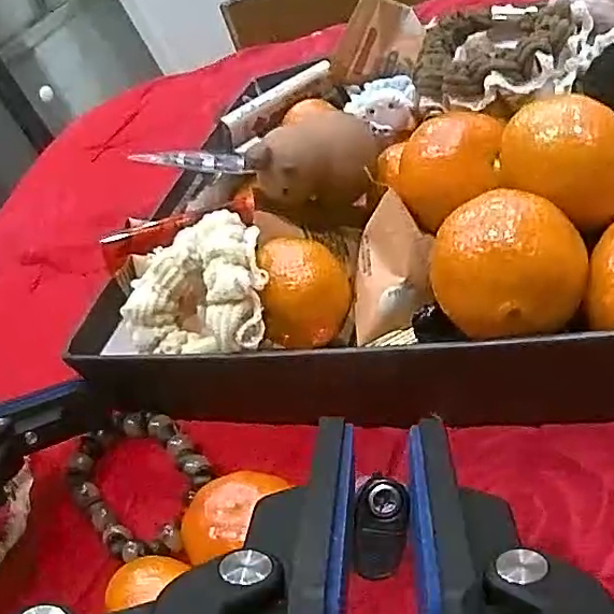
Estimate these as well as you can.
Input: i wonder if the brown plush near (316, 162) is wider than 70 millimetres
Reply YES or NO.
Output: NO.
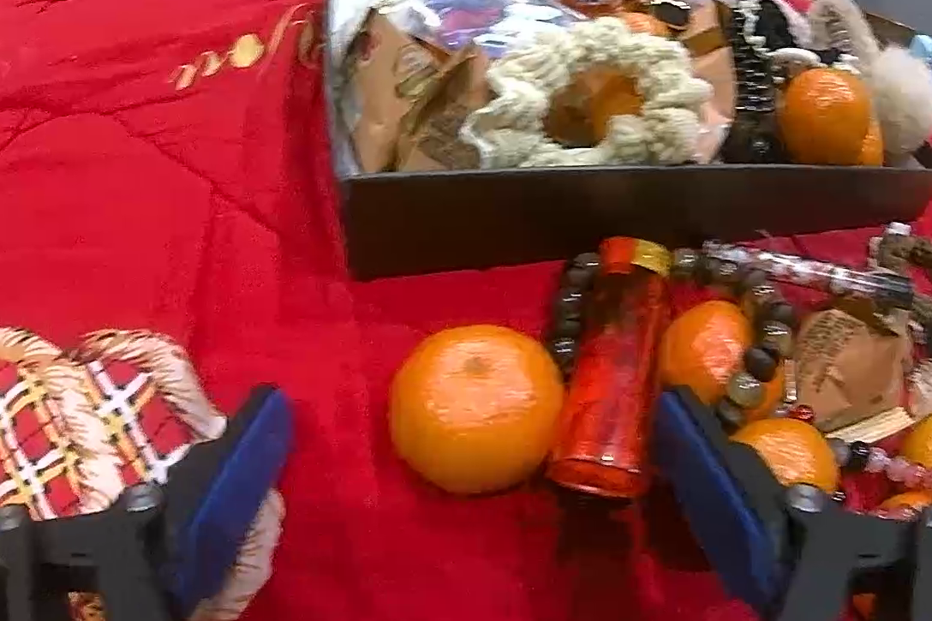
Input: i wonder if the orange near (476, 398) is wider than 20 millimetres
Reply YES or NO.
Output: YES.
